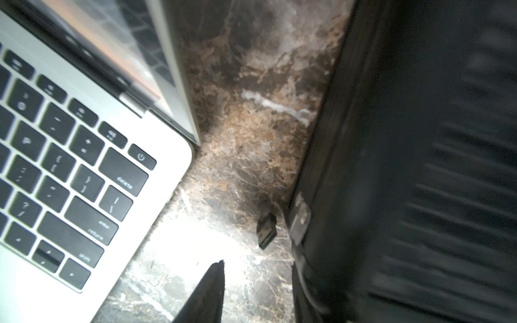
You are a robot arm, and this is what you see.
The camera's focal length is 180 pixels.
Do we move right or left to line up with the keyboard at (72, 183)? left
How far is the keyboard at (72, 183) displaced vertically from the end effector's aim, in the end effector frame, in m? Number only. Positive means down. -0.032
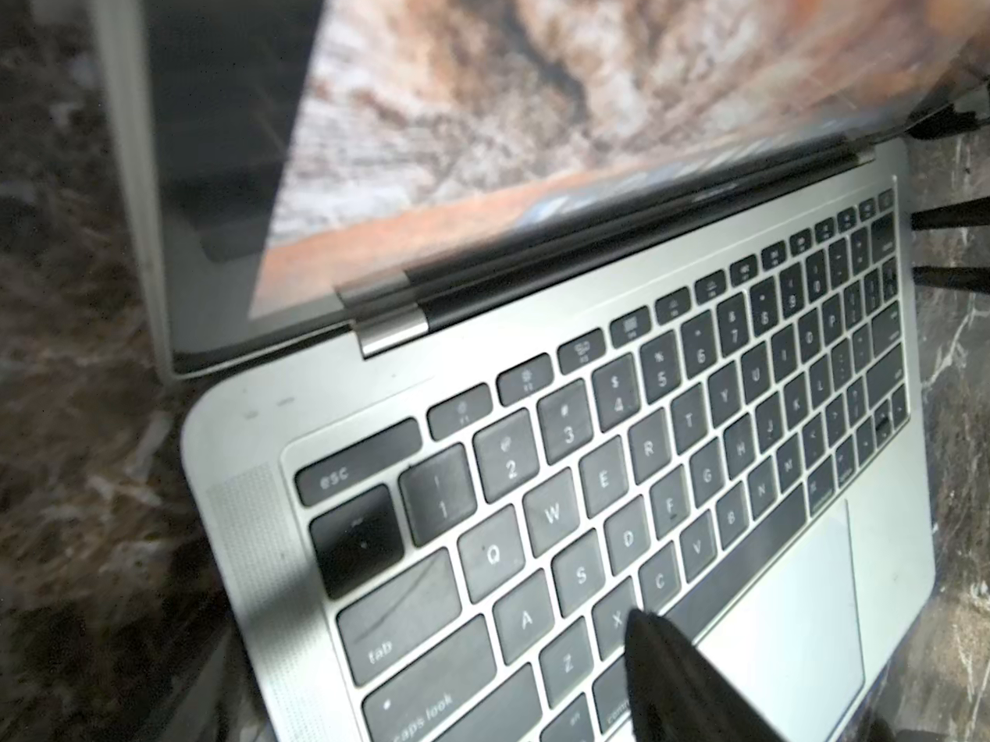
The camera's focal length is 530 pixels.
Do we move right or left to line up with the laptop at (539, 330)? right
How far is the laptop at (539, 330) displaced vertically from the end effector's aim, in the end effector frame, in m? Number only. Count down as positive. -0.034
